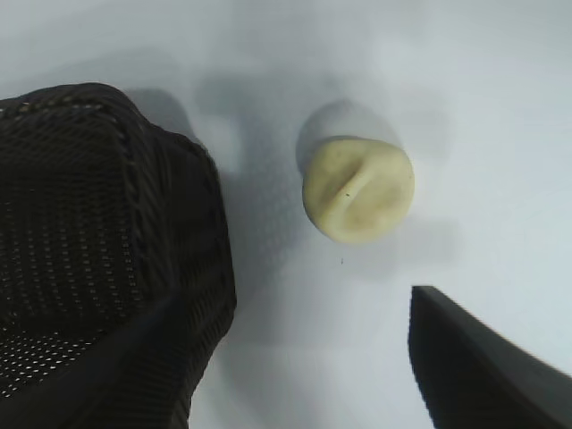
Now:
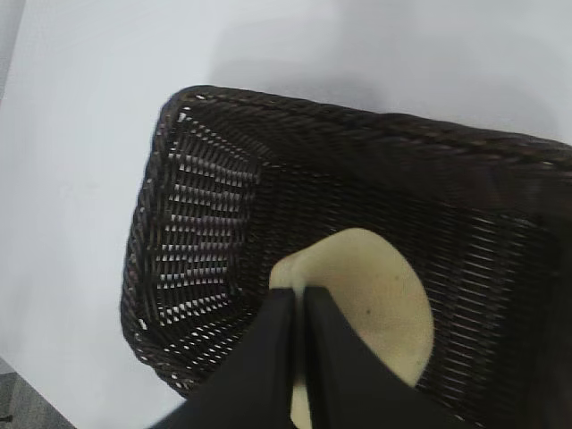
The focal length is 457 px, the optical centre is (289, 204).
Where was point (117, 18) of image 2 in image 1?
out of view
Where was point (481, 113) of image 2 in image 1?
[119, 71]
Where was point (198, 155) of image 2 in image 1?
out of view
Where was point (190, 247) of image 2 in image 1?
out of view
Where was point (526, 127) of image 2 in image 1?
[152, 69]
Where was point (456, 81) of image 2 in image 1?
[93, 51]
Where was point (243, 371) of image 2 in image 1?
on the gripper
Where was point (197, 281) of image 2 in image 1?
out of view
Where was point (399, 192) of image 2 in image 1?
[90, 166]
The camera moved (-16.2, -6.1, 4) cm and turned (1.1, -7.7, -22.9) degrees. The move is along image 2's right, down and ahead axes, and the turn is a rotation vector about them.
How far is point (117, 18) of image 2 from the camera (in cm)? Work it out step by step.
In image 1: out of view, so can't triangulate
Estimated depth ≈ 53.2 cm
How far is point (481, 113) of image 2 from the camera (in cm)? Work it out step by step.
In image 1: (119, 71)
Lens distortion: small
Without the rotation = (119, 71) rotated by (-1.1, 7.7, 22.9) degrees = (245, 43)
Shift in x = 245 - 481 = -236 px
Pixels from centre = 245 - 289 = -44 px
Depth = (focal length * move right - pixels from centre * move ahead) / shift = (457 * (-16.2) - (-44) * 4) / (-236) = (-7403.4 - (-176)) / (-236) = -7227.4 / (-236) = 30.6 cm
